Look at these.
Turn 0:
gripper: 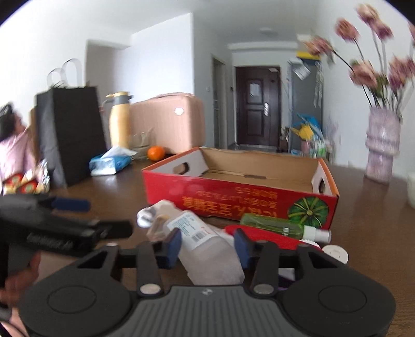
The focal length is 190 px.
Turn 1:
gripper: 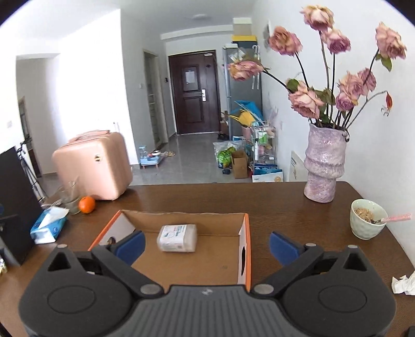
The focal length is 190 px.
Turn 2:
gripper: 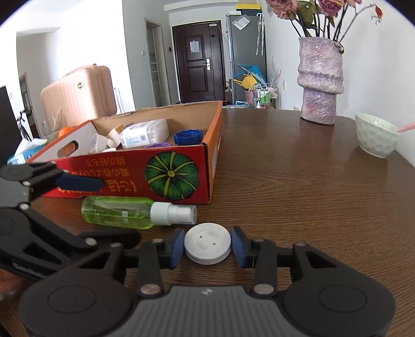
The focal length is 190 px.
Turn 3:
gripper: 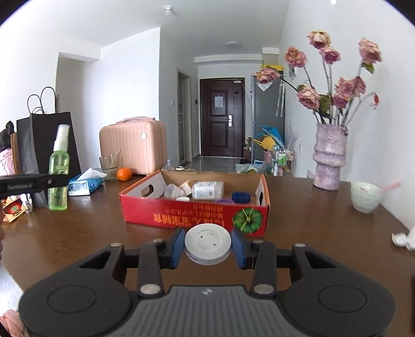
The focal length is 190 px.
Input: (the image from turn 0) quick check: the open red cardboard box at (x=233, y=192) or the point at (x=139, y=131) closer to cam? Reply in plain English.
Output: Depth-wise, of the open red cardboard box at (x=233, y=192) and the point at (x=139, y=131), the nearer is the open red cardboard box at (x=233, y=192).
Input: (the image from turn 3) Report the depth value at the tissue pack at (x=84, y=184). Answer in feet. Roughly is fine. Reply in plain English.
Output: Measured from the camera, the tissue pack at (x=84, y=184) is 2 ft away.
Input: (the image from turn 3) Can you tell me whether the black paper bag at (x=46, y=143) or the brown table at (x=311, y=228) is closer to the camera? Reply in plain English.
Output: The black paper bag at (x=46, y=143) and the brown table at (x=311, y=228) differ in depth, and the closer of them is the brown table.
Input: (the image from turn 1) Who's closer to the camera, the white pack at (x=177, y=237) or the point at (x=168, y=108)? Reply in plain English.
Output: Measured from the camera, the closer of the white pack at (x=177, y=237) and the point at (x=168, y=108) is the white pack at (x=177, y=237).
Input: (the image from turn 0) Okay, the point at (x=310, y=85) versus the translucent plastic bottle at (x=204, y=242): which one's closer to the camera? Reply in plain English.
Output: Between the point at (x=310, y=85) and the translucent plastic bottle at (x=204, y=242), the lens is nearest to the translucent plastic bottle at (x=204, y=242).
